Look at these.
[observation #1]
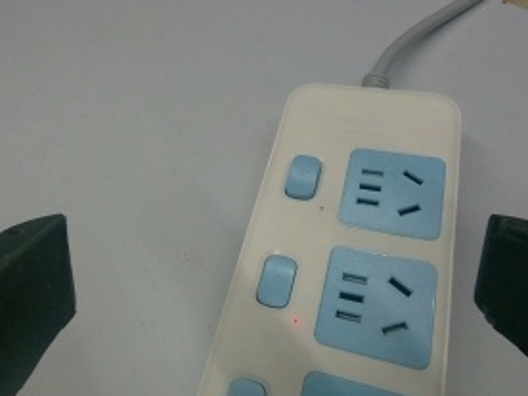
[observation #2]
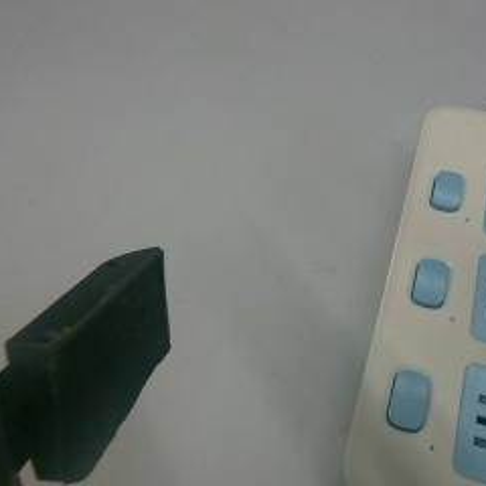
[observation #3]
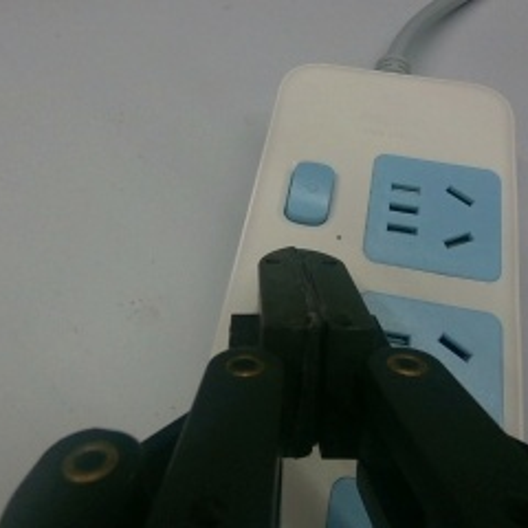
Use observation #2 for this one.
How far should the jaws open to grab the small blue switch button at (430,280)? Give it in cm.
1.1 cm
